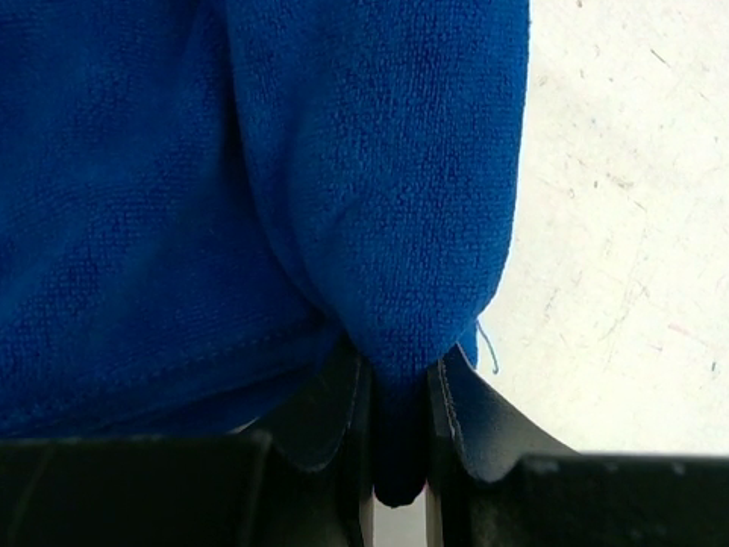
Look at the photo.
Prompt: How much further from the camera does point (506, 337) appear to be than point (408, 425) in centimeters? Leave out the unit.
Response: 9.5

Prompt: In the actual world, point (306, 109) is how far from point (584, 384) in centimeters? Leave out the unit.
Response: 16.2

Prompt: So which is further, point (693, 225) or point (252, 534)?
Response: point (693, 225)

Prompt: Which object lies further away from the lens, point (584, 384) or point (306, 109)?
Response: point (584, 384)

